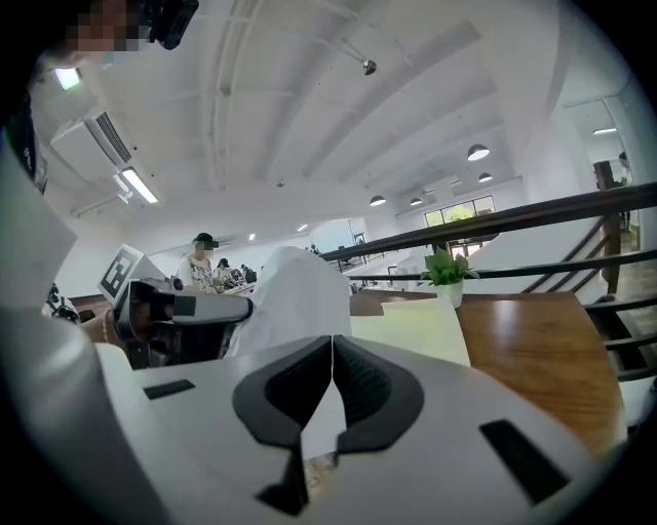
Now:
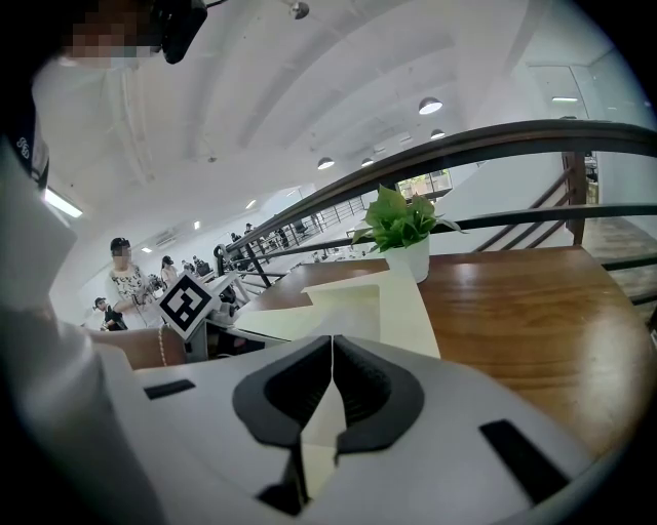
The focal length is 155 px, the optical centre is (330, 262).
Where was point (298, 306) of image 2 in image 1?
[370, 315]
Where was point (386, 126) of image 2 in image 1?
[436, 169]
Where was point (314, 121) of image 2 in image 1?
[371, 161]
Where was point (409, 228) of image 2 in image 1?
[451, 274]
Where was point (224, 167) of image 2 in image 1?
[287, 192]
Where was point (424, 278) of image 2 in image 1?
[457, 306]
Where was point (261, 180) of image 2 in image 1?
[317, 209]
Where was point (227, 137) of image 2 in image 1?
[294, 167]
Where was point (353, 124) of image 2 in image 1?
[406, 166]
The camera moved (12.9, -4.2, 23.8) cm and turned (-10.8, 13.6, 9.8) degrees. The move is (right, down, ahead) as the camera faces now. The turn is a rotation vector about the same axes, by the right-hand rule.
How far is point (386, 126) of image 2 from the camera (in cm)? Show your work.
Match in image 1: (436, 169)
Lens distortion: too large to triangulate
Depth ≈ 385.2 cm
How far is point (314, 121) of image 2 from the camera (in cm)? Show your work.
Match in image 1: (371, 161)
Lens distortion: too large to triangulate
Depth ≈ 318.0 cm
